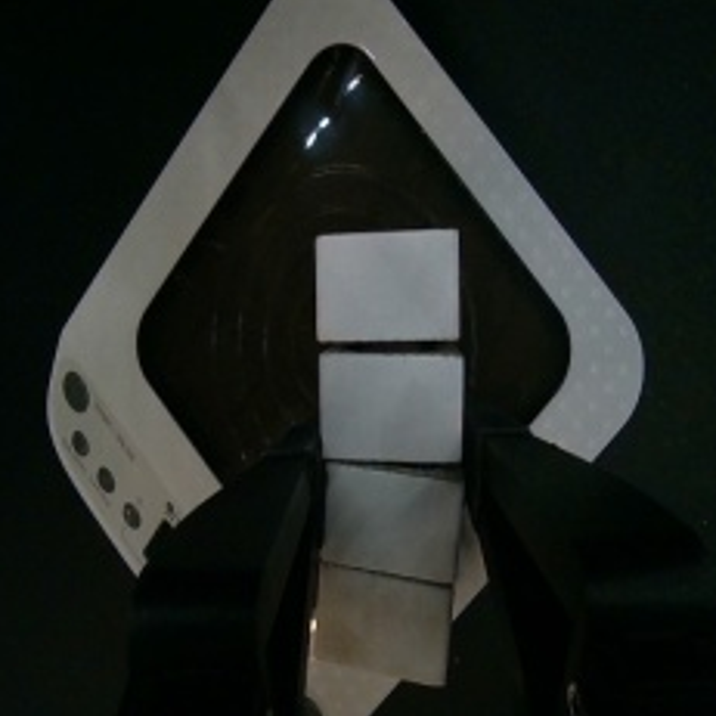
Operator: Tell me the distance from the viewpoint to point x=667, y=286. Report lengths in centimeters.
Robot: 18
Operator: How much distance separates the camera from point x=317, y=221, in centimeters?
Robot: 19
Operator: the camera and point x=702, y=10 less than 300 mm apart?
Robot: yes
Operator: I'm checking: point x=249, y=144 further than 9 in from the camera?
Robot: no
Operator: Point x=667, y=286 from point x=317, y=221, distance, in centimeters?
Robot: 14
